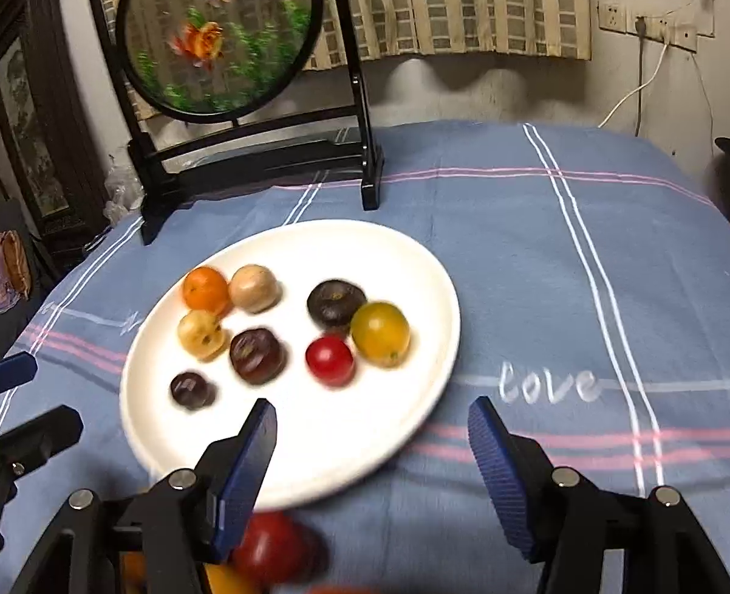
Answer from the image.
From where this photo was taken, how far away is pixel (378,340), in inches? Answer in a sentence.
Pixel (378,340) appears at a camera distance of 8.9 in.
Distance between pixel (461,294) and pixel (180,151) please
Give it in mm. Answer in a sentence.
Pixel (461,294) and pixel (180,151) sit about 441 mm from each other.
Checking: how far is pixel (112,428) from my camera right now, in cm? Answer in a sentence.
Pixel (112,428) lies at roughly 24.3 cm from the camera.
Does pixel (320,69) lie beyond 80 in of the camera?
Nope
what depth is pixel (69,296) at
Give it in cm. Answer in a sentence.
From the viewpoint of this photo, pixel (69,296) is 39.9 cm away.
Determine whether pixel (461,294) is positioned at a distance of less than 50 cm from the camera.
Yep
